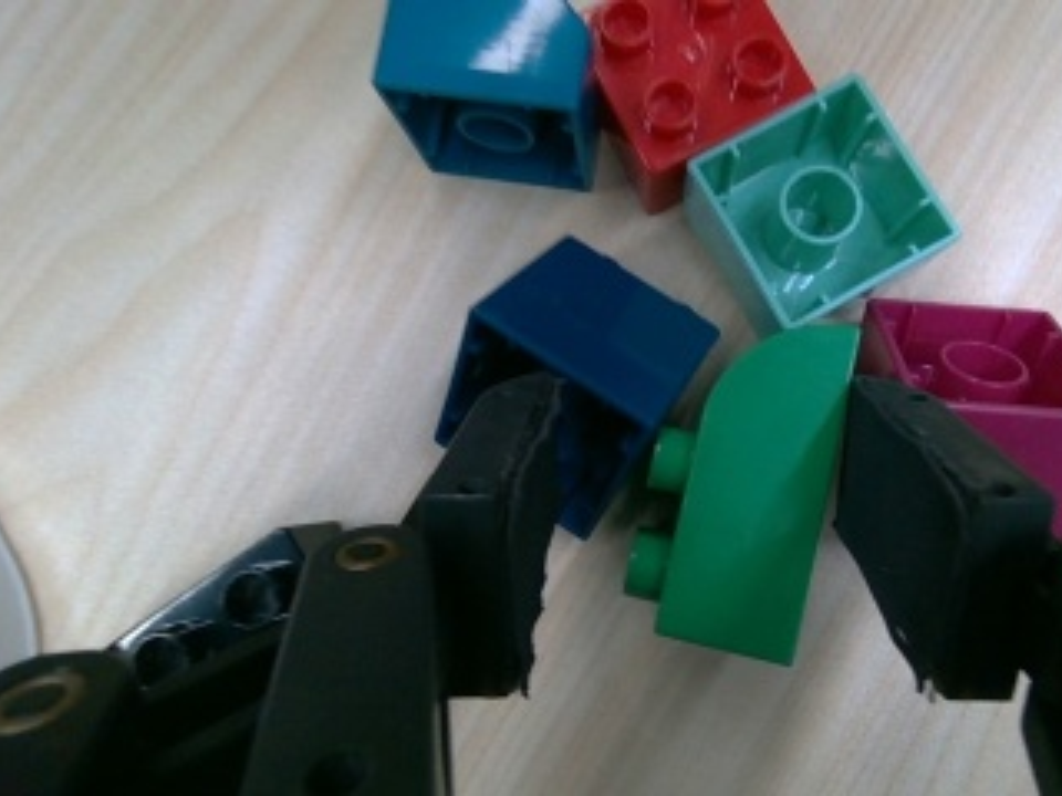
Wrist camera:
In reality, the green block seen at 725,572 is 0.023 meters wide.
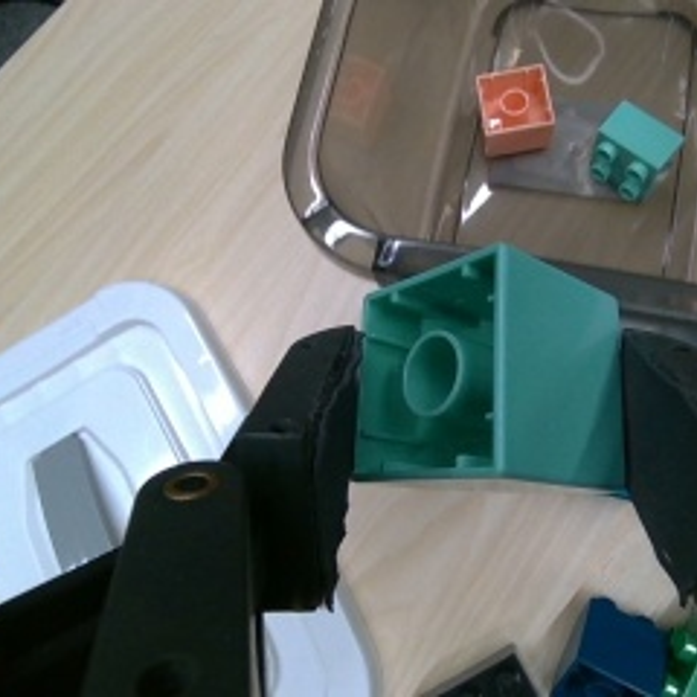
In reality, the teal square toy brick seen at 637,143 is 0.032 meters wide.
